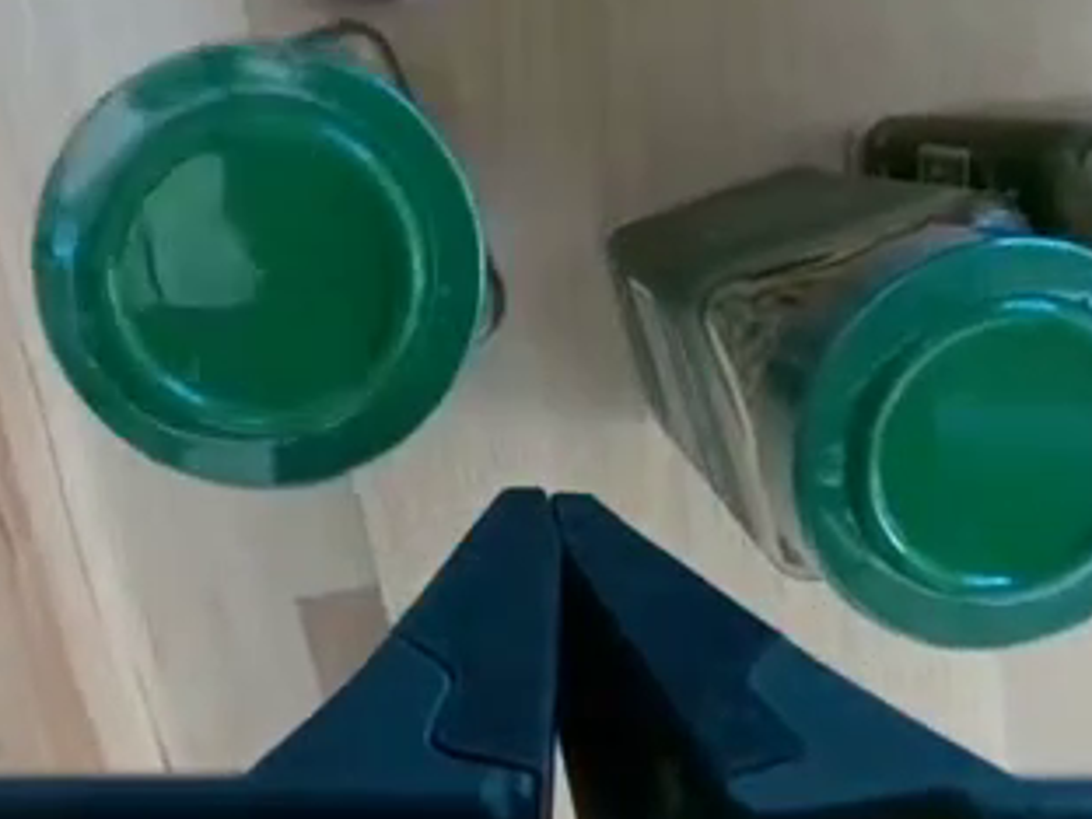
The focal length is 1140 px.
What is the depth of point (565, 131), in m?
0.215
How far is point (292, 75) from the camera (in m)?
0.096
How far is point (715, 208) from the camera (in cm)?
20.2
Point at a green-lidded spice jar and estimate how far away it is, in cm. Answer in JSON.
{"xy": [925, 379], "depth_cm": 11.6}
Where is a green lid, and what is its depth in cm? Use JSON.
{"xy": [1002, 432], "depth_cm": 11.7}
